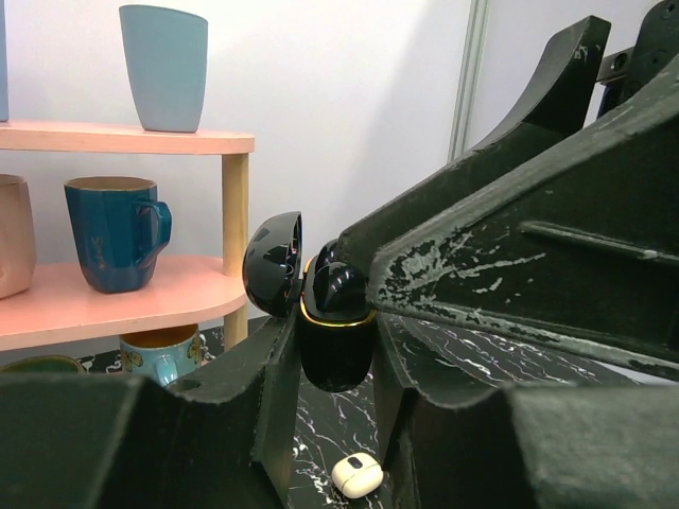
**Which has more distance from the camera: the spot at pixel (553, 196) or the spot at pixel (460, 24)?**
The spot at pixel (460, 24).

**If you measured from the camera, how much farther would the small cream-white rounded plastic shell at pixel (355, 474) be than the pink three-tier wooden rack at pixel (127, 137)?**
4.1 inches.

**In this picture, how far from the camera is the spot at pixel (367, 424)?**
21.7 inches.

**So how far away from us is the spot at pixel (517, 17) in this picture?**
33.4 inches.

**I need to know if the spot at pixel (503, 375) is closer than 10 inches to the camera.**
No.

**Measure the straight-line distance from the pink three-tier wooden rack at pixel (127, 137) to the small cream-white rounded plastic shell at pixel (355, 474).**
15.7 inches.

